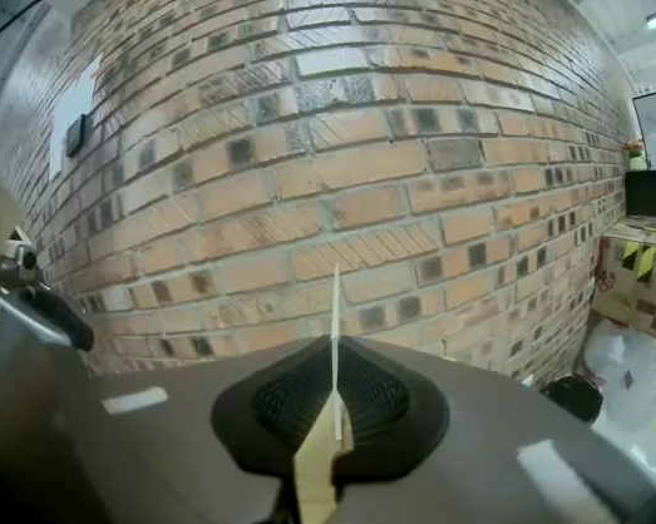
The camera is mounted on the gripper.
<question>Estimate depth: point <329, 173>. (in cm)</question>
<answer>Looks like 25 centimeters.</answer>
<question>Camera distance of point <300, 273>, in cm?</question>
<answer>Point <300, 273> sits about 29 centimeters away.</answer>
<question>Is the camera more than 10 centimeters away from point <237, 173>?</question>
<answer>yes</answer>
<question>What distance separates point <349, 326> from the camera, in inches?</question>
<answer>That's 12 inches.</answer>
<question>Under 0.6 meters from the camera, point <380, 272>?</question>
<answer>yes</answer>
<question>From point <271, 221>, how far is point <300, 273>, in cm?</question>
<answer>9 centimeters or so.</answer>
